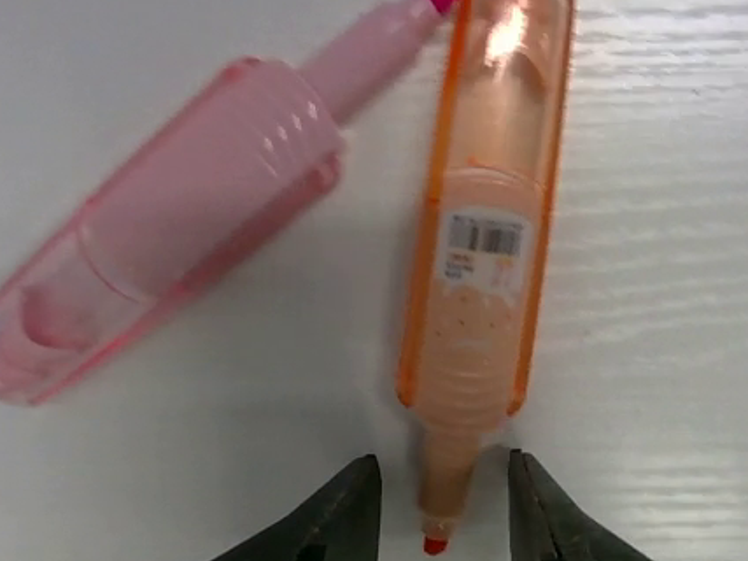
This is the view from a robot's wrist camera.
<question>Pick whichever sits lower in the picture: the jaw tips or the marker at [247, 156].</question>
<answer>The jaw tips.</answer>
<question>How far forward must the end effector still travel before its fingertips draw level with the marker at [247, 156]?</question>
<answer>Roughly 3.0 cm.</answer>
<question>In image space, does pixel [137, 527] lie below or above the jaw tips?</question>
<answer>Below.</answer>
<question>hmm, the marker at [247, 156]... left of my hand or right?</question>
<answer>Left!</answer>
